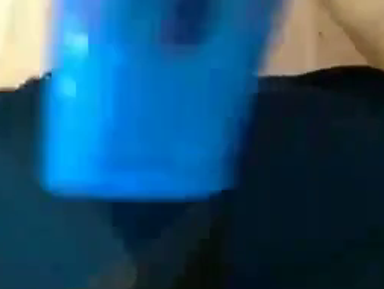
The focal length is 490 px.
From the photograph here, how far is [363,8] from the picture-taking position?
0.900ft

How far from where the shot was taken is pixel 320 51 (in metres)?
0.275

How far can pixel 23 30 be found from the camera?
38.3 cm

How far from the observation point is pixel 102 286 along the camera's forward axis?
0.069 meters
